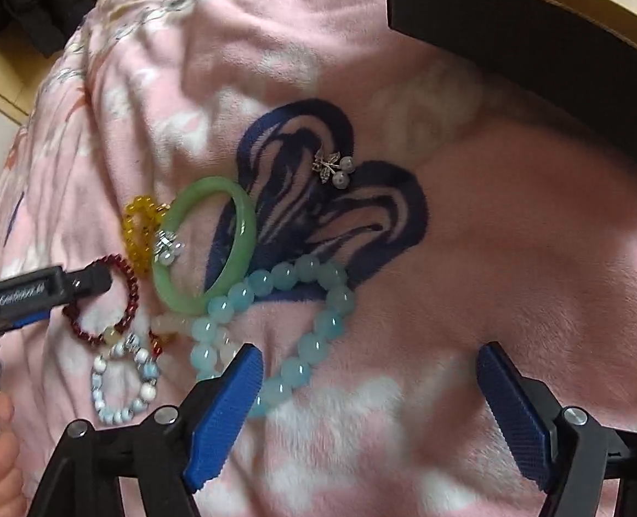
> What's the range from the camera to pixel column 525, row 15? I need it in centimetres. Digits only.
7.3
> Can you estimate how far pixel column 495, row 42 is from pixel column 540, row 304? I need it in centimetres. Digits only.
9.6
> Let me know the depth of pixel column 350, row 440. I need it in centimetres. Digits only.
10.9
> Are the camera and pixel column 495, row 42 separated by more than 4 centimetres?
Yep.
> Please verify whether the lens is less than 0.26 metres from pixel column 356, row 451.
Yep.
